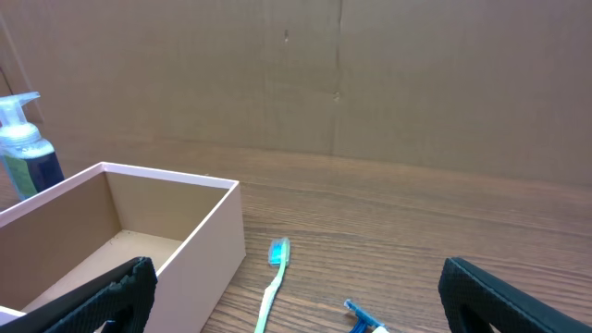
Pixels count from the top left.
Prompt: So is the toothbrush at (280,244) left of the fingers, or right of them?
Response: left

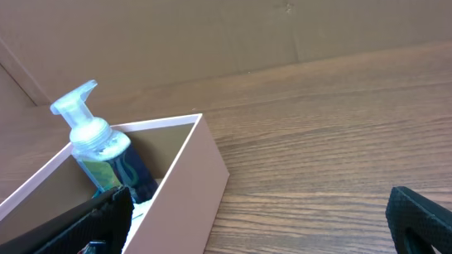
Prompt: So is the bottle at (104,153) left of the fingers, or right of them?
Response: left

